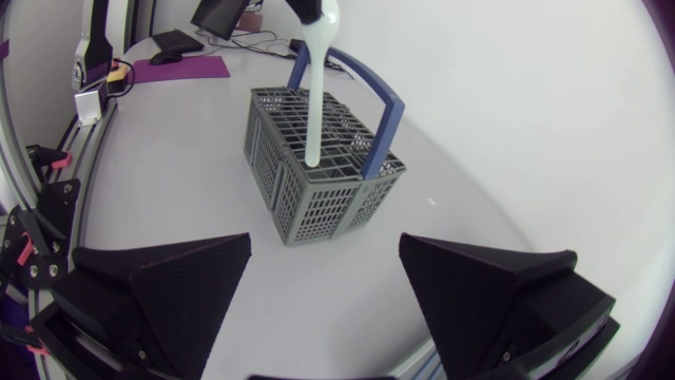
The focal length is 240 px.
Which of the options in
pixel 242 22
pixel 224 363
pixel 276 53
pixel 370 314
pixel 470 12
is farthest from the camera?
pixel 242 22

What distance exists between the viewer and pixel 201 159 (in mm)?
362

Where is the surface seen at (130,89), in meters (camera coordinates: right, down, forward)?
(-0.512, -0.230, 0.431)

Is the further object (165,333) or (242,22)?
(242,22)

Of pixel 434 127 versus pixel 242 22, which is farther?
pixel 242 22

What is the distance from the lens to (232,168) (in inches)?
14.68

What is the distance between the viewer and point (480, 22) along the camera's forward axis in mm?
508

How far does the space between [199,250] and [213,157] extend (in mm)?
350

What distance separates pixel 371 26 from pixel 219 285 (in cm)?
108.3

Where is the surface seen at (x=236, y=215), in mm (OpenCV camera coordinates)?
(-124, 51, 308)

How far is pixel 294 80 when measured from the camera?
0.356 meters

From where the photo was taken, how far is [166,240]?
0.790 feet

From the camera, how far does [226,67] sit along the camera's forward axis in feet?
2.326

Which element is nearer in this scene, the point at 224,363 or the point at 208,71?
the point at 224,363

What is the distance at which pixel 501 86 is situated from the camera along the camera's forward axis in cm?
51.6

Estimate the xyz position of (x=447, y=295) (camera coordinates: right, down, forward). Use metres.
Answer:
(0.041, 0.040, 0.068)

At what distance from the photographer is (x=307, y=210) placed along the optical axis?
0.249 metres

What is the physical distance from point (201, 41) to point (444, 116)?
1.118m

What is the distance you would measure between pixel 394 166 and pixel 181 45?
0.970 m

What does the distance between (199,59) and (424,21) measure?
0.822m

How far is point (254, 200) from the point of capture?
338 millimetres

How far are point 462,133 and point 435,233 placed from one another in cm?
41.0

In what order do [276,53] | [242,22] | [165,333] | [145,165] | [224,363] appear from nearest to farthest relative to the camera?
1. [165,333]
2. [224,363]
3. [145,165]
4. [276,53]
5. [242,22]
